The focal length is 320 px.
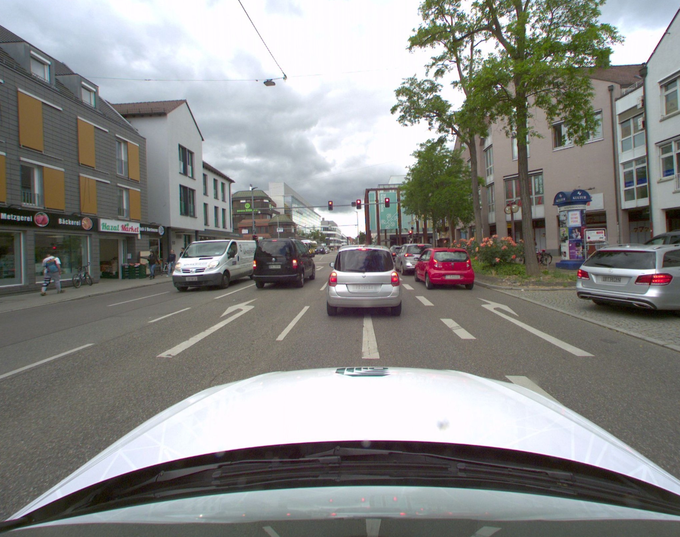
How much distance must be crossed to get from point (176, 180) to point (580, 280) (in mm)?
26143

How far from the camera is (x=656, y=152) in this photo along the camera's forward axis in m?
17.3

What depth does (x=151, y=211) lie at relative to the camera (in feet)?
78.7

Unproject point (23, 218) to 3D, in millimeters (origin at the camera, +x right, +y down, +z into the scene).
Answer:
(-12796, -2037, 13702)

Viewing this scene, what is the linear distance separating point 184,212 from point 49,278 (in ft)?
45.3

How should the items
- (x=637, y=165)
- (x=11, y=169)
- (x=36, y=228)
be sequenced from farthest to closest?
(x=637, y=165)
(x=36, y=228)
(x=11, y=169)

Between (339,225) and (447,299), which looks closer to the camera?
(447,299)

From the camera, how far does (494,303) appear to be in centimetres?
826

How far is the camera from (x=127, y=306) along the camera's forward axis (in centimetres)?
943

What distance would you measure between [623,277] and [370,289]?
5198 mm

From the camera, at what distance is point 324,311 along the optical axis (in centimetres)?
767

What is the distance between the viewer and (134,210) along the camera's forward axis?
20.2 meters

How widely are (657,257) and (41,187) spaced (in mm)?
21373

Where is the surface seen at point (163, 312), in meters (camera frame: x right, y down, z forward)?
(-4.27, 1.02, 8.19)

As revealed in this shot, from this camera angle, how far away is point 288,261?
11308mm

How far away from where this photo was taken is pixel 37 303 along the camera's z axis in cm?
1172

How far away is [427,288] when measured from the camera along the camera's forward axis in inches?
446

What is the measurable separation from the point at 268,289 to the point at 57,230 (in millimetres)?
11090

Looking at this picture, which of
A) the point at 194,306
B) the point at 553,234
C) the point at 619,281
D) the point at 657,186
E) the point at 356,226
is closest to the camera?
the point at 619,281

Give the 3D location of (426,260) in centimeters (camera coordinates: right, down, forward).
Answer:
(321, -29, 1165)

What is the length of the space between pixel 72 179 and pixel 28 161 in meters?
2.14

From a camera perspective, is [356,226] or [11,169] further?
[356,226]

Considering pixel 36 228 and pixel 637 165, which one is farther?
pixel 637 165
